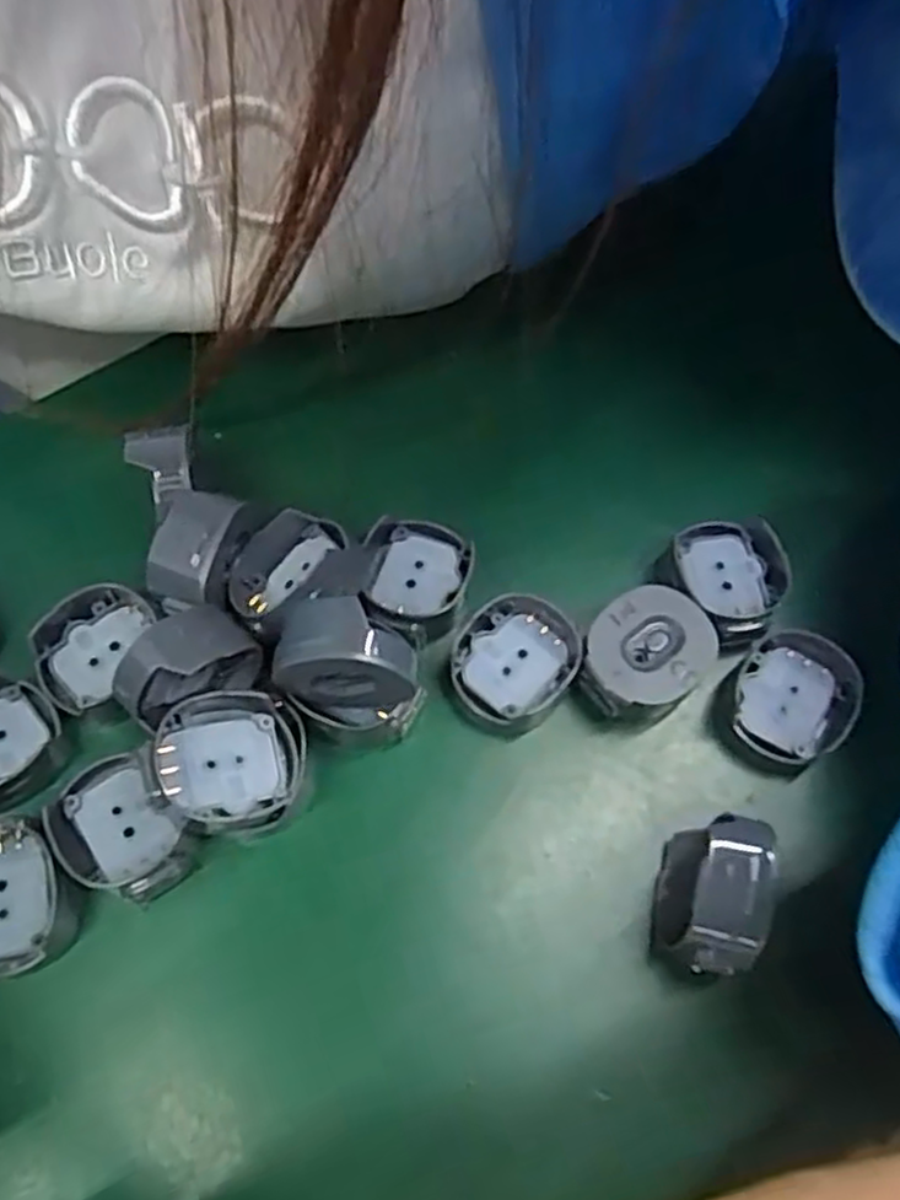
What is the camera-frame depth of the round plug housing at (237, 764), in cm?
17.4
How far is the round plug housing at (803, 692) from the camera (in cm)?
18.8
